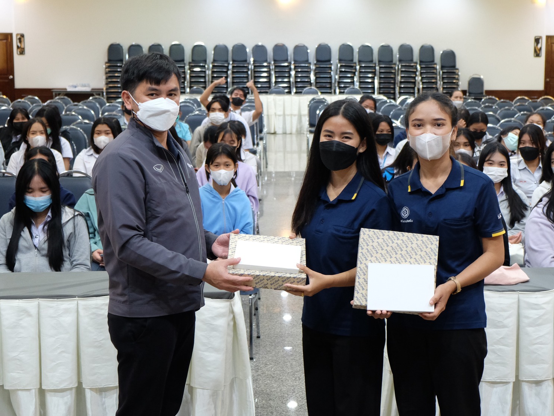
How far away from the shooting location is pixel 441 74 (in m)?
19.6

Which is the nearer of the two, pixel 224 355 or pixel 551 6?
pixel 224 355

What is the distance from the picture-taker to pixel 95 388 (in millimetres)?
2875

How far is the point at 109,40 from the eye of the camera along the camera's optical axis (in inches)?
806

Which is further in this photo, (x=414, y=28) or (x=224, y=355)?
(x=414, y=28)

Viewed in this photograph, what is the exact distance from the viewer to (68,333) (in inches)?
112

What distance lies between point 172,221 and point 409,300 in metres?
0.74

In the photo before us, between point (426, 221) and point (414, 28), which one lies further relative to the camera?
point (414, 28)

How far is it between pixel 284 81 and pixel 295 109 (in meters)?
3.26

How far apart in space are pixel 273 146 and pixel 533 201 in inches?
392

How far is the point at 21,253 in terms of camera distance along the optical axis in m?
3.74

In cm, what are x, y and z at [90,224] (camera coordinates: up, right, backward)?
(-10, -115, -432)

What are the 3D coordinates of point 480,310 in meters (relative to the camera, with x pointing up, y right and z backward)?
(-0.32, 0.63, -2.11)

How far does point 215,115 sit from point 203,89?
9.99 meters

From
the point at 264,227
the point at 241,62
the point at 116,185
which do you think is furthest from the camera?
the point at 241,62

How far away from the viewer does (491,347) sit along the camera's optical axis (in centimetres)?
279

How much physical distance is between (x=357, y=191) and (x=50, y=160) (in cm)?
299

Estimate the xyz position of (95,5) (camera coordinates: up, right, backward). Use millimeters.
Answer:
(5903, -5284, -20381)

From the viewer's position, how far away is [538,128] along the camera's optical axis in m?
5.66

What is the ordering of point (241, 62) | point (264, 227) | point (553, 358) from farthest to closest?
point (241, 62)
point (264, 227)
point (553, 358)

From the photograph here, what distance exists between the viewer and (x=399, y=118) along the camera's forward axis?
1035 cm

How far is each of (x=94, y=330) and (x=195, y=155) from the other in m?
4.79

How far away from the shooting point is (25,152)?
5.98 meters
